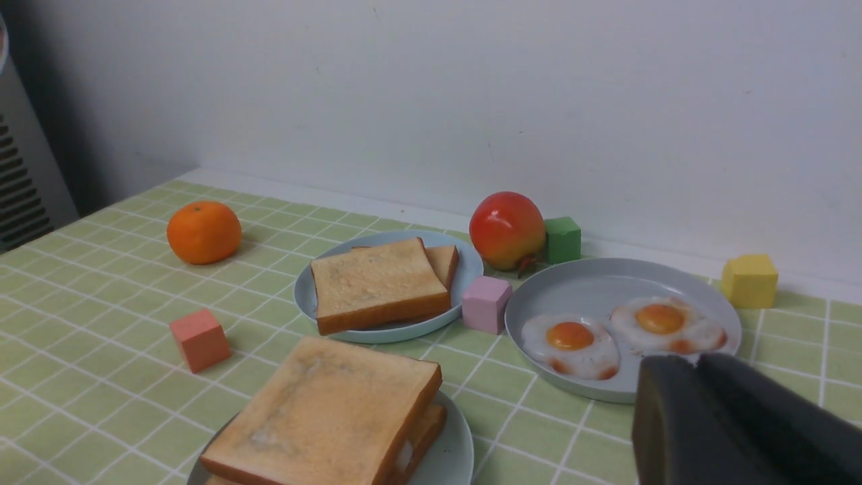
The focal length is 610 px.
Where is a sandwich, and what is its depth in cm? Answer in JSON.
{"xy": [323, 411], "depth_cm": 39.9}
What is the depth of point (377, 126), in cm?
75.3
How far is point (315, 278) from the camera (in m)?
0.577
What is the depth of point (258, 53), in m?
0.796
